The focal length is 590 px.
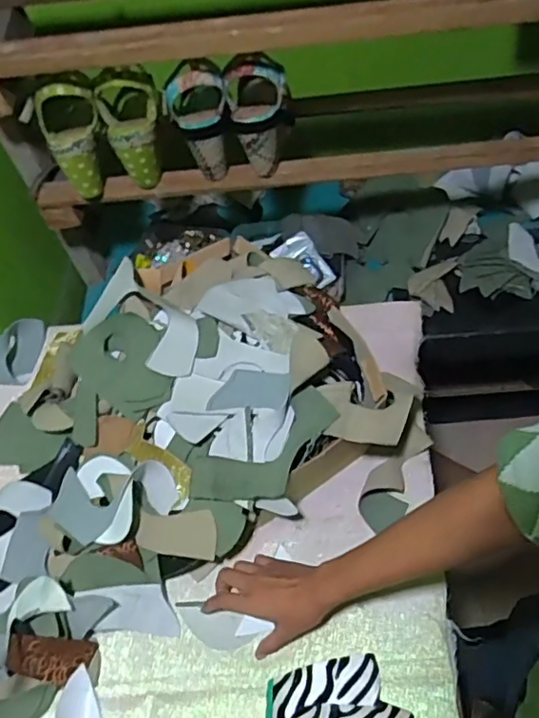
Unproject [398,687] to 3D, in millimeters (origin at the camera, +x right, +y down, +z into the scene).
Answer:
(137, 348, 580)

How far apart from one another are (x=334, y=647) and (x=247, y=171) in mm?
662

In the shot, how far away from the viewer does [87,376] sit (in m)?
0.741

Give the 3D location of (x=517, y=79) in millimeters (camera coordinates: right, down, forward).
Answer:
(408, -451, 996)

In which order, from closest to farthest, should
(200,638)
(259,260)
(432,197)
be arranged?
(200,638) → (259,260) → (432,197)

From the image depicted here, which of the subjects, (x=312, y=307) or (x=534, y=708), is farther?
(x=312, y=307)

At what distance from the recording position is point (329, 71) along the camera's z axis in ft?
3.182

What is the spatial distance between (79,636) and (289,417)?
0.331m

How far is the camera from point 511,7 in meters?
0.736

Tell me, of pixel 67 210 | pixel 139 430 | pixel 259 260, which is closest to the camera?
pixel 139 430

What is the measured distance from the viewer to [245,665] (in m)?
0.616

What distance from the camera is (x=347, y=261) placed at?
1053 mm

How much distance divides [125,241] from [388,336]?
632mm

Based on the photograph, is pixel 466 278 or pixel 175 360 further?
pixel 466 278

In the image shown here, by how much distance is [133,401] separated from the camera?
0.712m

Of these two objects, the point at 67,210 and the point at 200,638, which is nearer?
the point at 200,638

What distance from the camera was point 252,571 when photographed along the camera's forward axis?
623 mm

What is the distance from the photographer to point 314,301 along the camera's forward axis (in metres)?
0.761

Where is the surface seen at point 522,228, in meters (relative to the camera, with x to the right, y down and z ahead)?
(0.463, -0.234, 1.078)

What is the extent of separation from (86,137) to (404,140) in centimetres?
61.6

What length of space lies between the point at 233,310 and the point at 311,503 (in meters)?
0.257

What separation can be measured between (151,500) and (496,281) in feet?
2.303

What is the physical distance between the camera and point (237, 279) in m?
0.789
